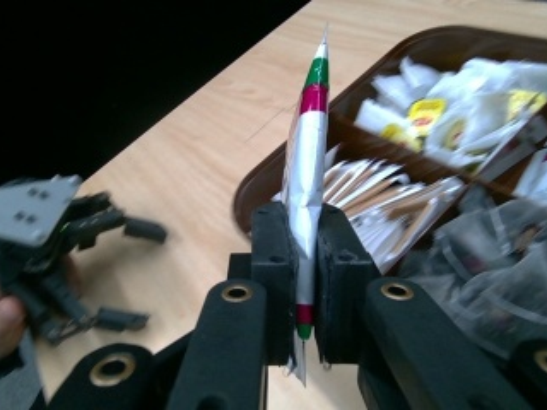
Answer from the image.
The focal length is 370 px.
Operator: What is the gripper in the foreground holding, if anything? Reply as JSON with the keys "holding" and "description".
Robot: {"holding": true, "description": "a long, thin wrapped packet, mostly white with green and dark pink bands"}
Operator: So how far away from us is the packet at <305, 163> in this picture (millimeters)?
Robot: 93
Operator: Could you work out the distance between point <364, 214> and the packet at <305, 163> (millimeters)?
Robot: 160
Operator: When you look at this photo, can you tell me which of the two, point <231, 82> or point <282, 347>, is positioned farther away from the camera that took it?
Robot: point <231, 82>
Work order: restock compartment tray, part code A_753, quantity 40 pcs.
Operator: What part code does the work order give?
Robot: The part code on the work order is A_753.
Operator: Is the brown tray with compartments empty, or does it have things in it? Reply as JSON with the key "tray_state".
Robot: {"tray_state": "has things in it"}
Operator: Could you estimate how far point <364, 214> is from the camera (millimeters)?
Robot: 243
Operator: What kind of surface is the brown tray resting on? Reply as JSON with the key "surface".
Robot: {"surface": "light wood-look tabletop"}
